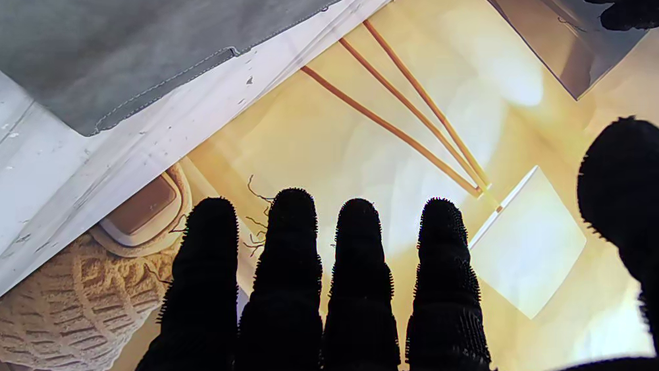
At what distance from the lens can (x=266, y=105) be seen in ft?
1.869

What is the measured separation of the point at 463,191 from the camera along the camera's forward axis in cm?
59.0

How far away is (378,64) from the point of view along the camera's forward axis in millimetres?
618

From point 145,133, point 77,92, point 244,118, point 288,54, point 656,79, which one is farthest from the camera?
point 656,79

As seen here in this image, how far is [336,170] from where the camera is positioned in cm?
56.0

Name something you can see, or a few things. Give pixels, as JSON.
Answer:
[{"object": "pouch", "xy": [128, 17]}]

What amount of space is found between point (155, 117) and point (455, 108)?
47.9cm

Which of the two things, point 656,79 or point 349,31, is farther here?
point 656,79

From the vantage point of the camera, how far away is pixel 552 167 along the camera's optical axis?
0.634 meters

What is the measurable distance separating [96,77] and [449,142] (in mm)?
516

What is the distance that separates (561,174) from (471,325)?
67.0cm

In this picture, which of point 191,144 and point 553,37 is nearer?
point 191,144

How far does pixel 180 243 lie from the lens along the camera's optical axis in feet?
1.657

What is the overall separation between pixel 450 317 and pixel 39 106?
23.8 cm

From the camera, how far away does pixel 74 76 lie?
0.627 ft

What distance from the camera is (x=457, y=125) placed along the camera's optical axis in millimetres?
609

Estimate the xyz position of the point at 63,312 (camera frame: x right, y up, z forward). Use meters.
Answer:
(-0.332, -0.158, 0.474)

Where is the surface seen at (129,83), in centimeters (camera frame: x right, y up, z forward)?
(-12.6, 6.4, 23.0)
